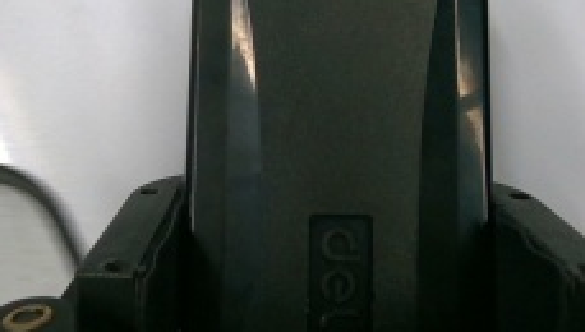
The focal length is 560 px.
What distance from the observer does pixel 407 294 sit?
76mm

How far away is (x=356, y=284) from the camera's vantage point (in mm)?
76

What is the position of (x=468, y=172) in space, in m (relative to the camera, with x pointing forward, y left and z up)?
(0.079, -0.025, -0.001)

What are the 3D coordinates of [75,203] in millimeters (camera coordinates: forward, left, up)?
(111, 44, -8)

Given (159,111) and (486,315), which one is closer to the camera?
(486,315)

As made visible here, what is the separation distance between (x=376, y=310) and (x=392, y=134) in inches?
0.96

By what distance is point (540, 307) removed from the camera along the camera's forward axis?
69 millimetres

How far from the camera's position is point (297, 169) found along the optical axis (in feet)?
0.254

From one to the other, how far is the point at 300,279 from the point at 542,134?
75 millimetres

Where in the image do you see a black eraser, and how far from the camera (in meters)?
(335, 126), 0.079 meters

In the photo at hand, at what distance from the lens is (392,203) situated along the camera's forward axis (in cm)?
7.8

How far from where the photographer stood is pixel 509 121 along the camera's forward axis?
0.401 feet

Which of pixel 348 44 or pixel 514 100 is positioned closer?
pixel 348 44

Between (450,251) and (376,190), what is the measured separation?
0.043 ft

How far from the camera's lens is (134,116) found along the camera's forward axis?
0.114m

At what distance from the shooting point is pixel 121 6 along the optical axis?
0.117 meters

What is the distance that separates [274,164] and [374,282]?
0.069 feet
